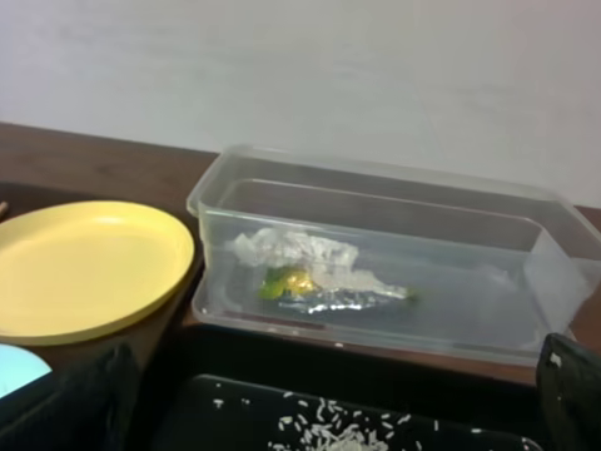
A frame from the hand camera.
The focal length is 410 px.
Is the plate at (75,268) within a radius of 0.4 meters around the gripper fingertips?
yes
